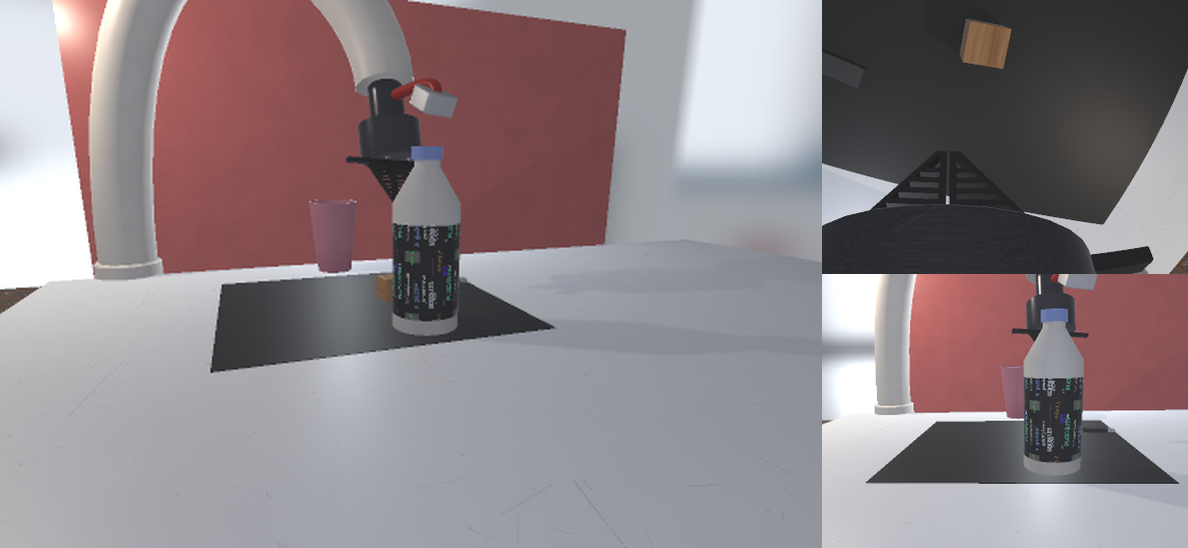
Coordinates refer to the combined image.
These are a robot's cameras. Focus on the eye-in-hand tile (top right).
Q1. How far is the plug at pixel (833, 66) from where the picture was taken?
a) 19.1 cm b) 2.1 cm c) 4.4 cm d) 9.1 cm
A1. a) 19.1 cm

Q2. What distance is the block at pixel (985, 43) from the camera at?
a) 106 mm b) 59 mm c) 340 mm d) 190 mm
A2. d) 190 mm

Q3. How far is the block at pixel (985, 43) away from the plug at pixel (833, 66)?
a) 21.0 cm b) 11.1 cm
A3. b) 11.1 cm

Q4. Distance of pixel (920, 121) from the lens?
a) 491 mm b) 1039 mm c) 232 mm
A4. c) 232 mm

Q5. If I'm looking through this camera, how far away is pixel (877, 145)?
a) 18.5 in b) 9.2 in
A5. b) 9.2 in

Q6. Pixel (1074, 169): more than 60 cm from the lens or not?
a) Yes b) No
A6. b) No

